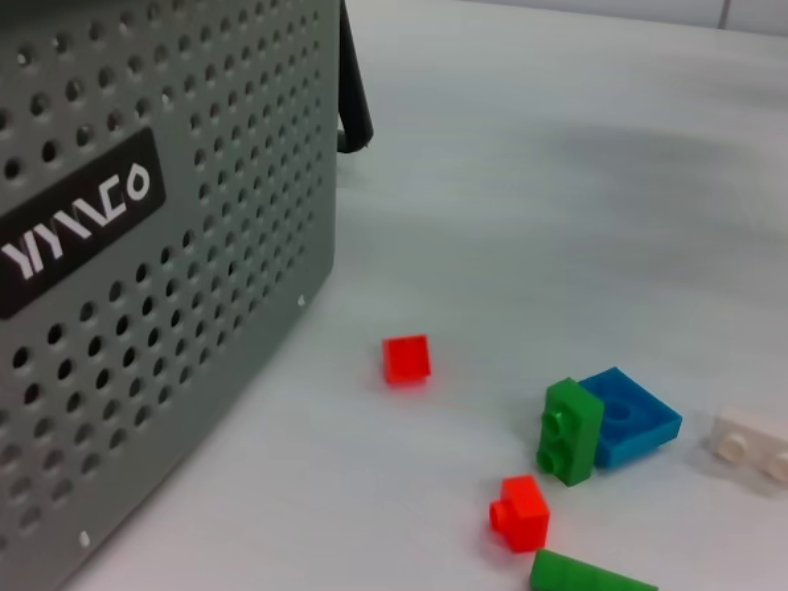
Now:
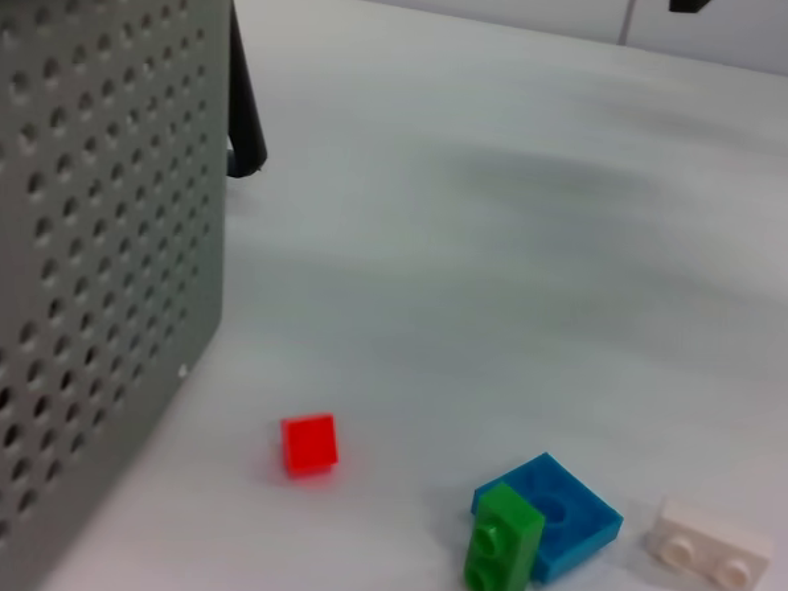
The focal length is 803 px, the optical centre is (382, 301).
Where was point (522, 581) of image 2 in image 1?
[587, 463]
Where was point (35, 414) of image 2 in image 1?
[192, 305]
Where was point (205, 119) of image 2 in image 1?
[319, 86]
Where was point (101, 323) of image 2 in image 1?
[239, 243]
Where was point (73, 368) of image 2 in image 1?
[219, 275]
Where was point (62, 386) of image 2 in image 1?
[212, 288]
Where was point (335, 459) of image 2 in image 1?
[428, 371]
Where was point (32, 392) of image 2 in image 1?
[191, 287]
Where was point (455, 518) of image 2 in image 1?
[532, 421]
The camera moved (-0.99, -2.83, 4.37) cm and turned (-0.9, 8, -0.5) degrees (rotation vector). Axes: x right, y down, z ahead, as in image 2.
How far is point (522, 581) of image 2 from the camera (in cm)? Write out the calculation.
In image 1: (587, 463)
Lens distortion: small
Without the rotation = (587, 463) rotated by (0.9, -8, 0.5) degrees = (469, 447)
Disparity in y = 447 - 581 = -134 px
Pixels from centre = 447 - 301 = 146 px
Depth = (focal length * move down - pixels from centre * move ahead) / disparity = (803 * (-2.83) - 146 * 4.37) / (-134) = (-2272.49 - 638.02) / (-134) = -2910.51 / (-134) = 21.7 cm
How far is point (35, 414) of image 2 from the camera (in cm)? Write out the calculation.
In image 1: (192, 305)
Lens distortion: small
Without the rotation = (192, 305) rotated by (0.9, -8, 0.5) degrees = (69, 290)
Disparity in y = 290 - 414 = -124 px
Pixels from centre = 290 - 301 = -11 px
Depth = (focal length * move down - pixels from centre * move ahead) / disparity = (803 * (-2.83) - (-11) * 4.37) / (-124) = (-2272.49 - (-48.07)) / (-124) = -2224.42 / (-124) = 17.9 cm
